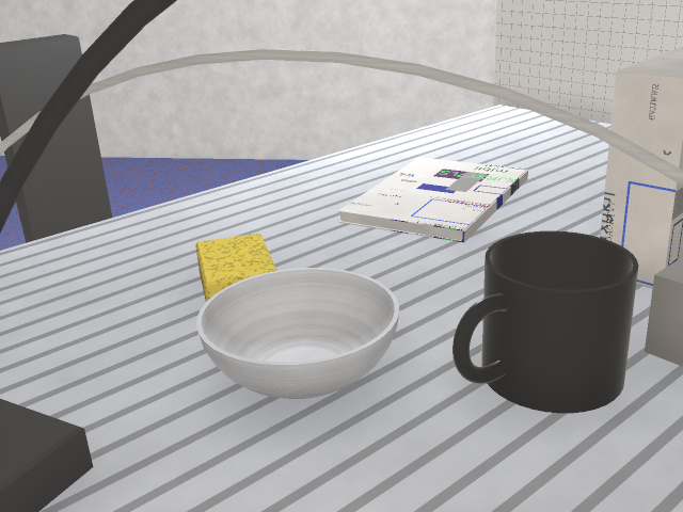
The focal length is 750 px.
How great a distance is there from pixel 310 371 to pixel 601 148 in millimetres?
642

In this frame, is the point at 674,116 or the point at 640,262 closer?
the point at 674,116

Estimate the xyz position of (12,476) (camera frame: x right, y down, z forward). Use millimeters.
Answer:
(-165, 111, 379)

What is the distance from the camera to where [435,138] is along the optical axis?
102.3 centimetres

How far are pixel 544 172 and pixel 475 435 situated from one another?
49.9 cm

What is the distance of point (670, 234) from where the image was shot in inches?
22.42

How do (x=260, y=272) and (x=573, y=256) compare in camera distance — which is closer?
(x=573, y=256)

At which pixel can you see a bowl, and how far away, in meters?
(299, 330), 0.543 meters

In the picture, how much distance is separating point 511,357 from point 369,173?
476 millimetres

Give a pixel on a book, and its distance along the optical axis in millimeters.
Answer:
(435,198), 769 millimeters

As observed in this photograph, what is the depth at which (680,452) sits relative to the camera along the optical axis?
16.35 inches

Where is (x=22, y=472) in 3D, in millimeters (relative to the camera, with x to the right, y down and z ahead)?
(-162, 110, 383)

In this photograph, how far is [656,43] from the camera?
96.1 cm

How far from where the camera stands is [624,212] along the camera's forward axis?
58.7cm

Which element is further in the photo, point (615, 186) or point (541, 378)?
point (615, 186)

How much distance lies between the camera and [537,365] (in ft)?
1.459

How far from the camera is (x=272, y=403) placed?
18.78 inches

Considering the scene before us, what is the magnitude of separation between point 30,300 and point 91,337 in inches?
3.89

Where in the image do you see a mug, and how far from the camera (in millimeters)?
(552, 326), 431 millimeters

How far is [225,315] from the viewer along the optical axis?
20.52 inches
